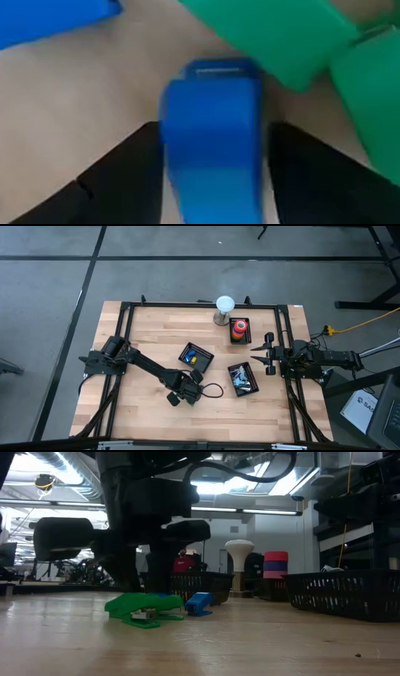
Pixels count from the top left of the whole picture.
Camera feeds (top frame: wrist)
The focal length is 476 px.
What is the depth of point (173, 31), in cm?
10.7
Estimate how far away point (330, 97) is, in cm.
10.3
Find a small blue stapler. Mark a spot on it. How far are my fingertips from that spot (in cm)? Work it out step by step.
Where the fingertips would meet: at (216, 143), depth ~ 11.0 cm
Small blue stapler: at (213, 151), depth ~ 9.0 cm
Forward = object depth - fingertip depth = 9.0 - 11.0 = -2.0 cm
Right of the fingertips ~ -0.2 cm
Down from the fingertips ~ -0.2 cm
Distance = sqrt(forward**2 + right**2 + down**2) = sqrt((-2.0)**2 + (-0.2)**2 + (-0.2)**2) = 2.0 cm
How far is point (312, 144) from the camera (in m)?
0.091
